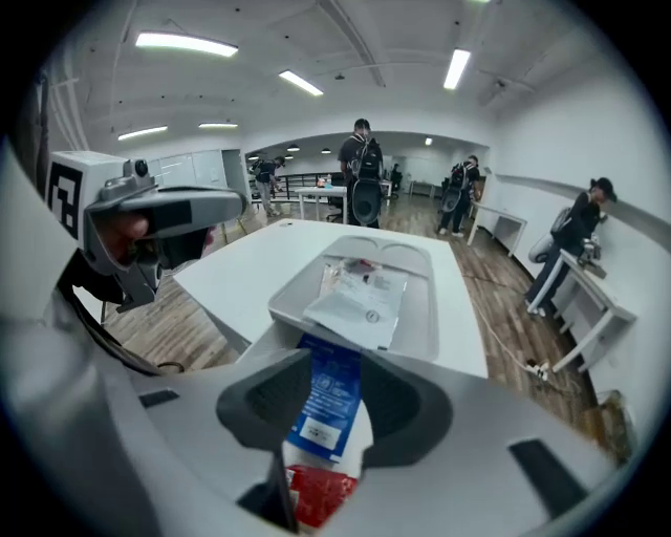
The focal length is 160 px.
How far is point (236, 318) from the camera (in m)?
0.263
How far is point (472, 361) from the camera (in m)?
0.180
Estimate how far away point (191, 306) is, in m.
1.236
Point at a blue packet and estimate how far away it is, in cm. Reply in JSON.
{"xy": [329, 394], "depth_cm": 15.1}
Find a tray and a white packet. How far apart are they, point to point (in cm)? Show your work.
Tray: at (419, 314), depth ≈ 16.8 cm
White packet: at (361, 305), depth ≈ 16.6 cm
Difference in the image plane ≈ 7.1 cm
Depth difference = 16.8 - 16.6 = 0.2 cm
Straight-line distance = √(difference in the image plane² + depth difference²) = √(7.1² + 0.2²) = 7.1 cm
